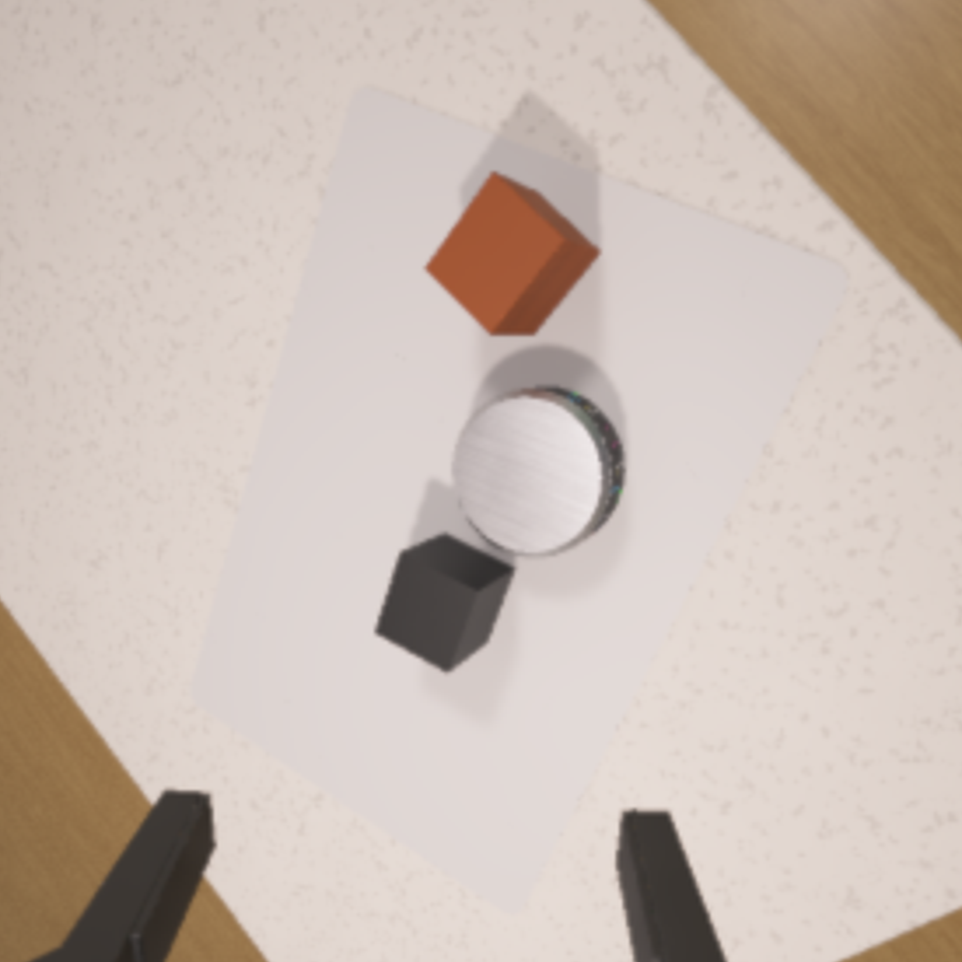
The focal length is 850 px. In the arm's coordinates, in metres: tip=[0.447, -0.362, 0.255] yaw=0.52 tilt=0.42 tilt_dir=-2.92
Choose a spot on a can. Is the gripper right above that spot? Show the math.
Can: pixel (536, 470)
Spot straight below the gripper: (703, 523)
Offset right in the picture ≈ -0.077 m
Offset up in the picture ≈ 0.023 m
Picture right, in the arm's axes = (cos(yaw), sin(yaw)) = (cos(0.52), sin(0.52)) = (0.868, 0.497)
Picture up, in the arm's axes = (-sin(yaw), cos(yaw)) = (-0.497, 0.868)
Move = offset right × picture right + offset up × picture up = -0.077 × (0.868, 0.497) + 0.023 × (-0.497, 0.868) = (-0.078, -0.018) m
Goal = tip + move = (0.447, -0.362) + (-0.078, -0.018) = (0.369, -0.380) m
Distance to move = √((-0.078)² + (-0.018)²) = 0.080 m
Lined up (within 0.02 m)? 0.080 ≥ 0.02, so no
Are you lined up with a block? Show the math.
Block: pixel (442, 599)
Spot straight below the gripper: (703, 523)
Offset right in the picture ≈ -0.117 m
Offset up in the picture ≈ -0.046 m
Picture right, in the arm's axes = (cos(yaw), sin(yaw)) = (cos(0.52), sin(0.52)) = (0.868, 0.497)
Picture up, in the arm's axes = (-sin(yaw), cos(yaw)) = (-0.497, 0.868)
Move = offset right × picture right + offset up × picture up = -0.117 × (0.868, 0.497) + (-0.046) × (-0.497, 0.868) = (-0.079, -0.098) m
Goal = tip + move = (0.447, -0.362) + (-0.079, -0.098) = (0.368, -0.460) m
Distance to move = √((-0.079)² + (-0.098)²) = 0.126 m
Lined up (within 0.02 m)? 0.126 ≥ 0.02, so no
